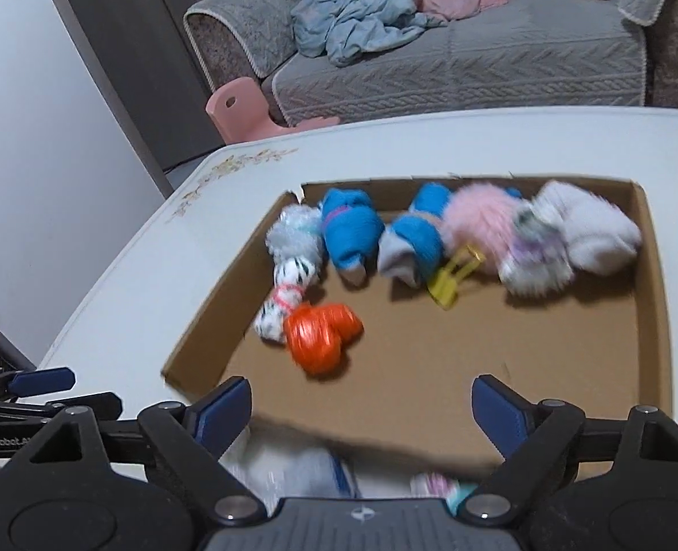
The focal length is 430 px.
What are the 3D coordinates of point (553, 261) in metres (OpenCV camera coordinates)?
(0.138, -0.010, 0.250)

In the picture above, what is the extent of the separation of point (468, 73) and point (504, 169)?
818 mm

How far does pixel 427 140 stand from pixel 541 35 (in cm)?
77.5

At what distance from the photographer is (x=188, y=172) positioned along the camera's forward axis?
2.241 metres

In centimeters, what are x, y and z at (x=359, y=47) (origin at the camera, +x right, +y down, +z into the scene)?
(5.5, -67.7, 113.5)

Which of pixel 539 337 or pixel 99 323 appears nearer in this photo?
pixel 539 337

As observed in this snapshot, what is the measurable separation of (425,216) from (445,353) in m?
0.104

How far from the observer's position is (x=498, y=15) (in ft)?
3.555

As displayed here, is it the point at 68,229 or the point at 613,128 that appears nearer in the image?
the point at 613,128

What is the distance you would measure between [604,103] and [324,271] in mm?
1053

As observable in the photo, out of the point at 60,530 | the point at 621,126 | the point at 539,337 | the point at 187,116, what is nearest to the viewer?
the point at 60,530

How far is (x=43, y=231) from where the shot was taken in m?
1.150

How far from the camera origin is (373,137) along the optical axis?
0.553 m

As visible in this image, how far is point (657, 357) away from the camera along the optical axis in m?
0.170

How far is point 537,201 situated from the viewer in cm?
29.7

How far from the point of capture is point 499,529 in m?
0.048

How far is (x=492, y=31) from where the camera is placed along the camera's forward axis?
101.3cm

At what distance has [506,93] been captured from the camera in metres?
1.054

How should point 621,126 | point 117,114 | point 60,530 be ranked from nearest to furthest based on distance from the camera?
point 60,530 → point 621,126 → point 117,114

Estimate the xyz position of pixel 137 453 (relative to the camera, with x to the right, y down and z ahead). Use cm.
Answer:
(-4.7, 4.1, 8.5)

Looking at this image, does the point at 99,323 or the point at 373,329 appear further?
the point at 99,323

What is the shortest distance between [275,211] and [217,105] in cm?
91.2

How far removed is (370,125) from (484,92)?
682 millimetres
